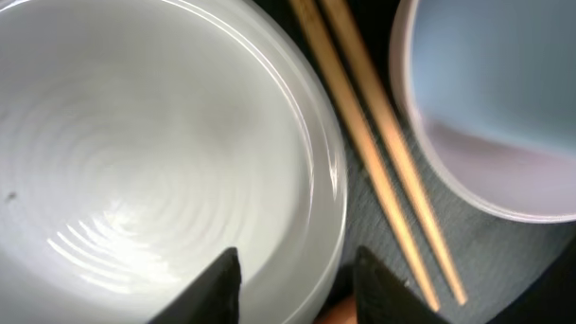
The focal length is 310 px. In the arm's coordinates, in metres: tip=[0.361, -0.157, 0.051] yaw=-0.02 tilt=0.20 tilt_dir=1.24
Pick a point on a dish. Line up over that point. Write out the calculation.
Dish: pixel (171, 156)
Where the gripper would land: (290, 195)
Error right in the image ~ -0.054 m
Error up in the image ~ 0.019 m
Image right, in the arm's axes = (cos(yaw), sin(yaw)) = (cos(-0.02), sin(-0.02)) = (1.000, -0.020)
Image up, in the arm's axes = (-sin(yaw), cos(yaw)) = (0.020, 1.000)
Move = error right * image right + error up * image up = -0.054 * (1.000, -0.020) + 0.019 * (0.020, 1.000) = (-0.054, 0.020) m
New position = tip + move = (0.361, -0.157) + (-0.054, 0.020) = (0.307, -0.137) m
Length of the move = sqrt((-0.054)**2 + 0.020**2) = 0.058 m
Lined up to begin with (within 0.02 m)? 0.058 >= 0.02, so no
